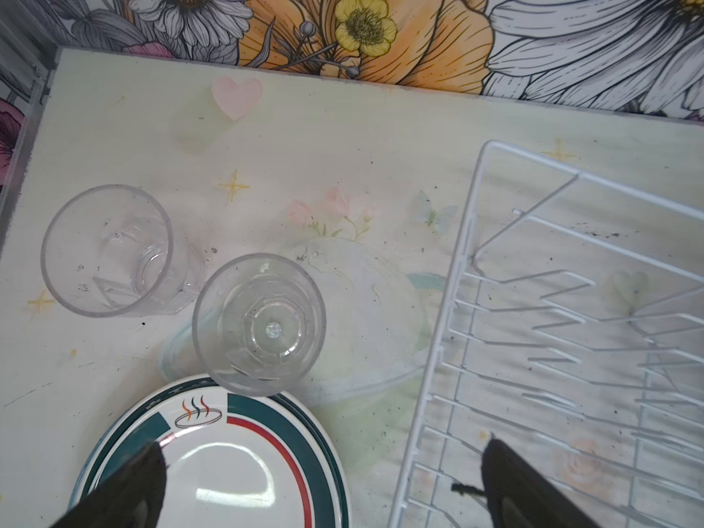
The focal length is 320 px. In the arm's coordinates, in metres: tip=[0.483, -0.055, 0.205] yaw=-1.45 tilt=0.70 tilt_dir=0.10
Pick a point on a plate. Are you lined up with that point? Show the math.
Plate: at (226, 488)
Where the gripper would land if lowered vertically: (320, 396)
Offset right in the image ≈ -0.071 m
Offset up in the image ≈ -0.059 m
Image right, in the arm's axes = (cos(yaw), sin(yaw)) = (cos(-1.45), sin(-1.45)) = (0.121, -0.993)
Image up, in the arm's axes = (-sin(yaw), cos(yaw)) = (0.993, 0.121)
Move = offset right · image right + offset up · image up = -0.071 · (0.121, -0.993) + (-0.059) · (0.993, 0.121) = (-0.067, 0.063) m
Goal = tip + move = (0.483, -0.055) + (-0.067, 0.063) = (0.416, 0.008) m
Distance to move = √((-0.067)² + 0.063²) = 0.092 m
Lined up (within 0.02 m)? 0.092 ≥ 0.02, so no
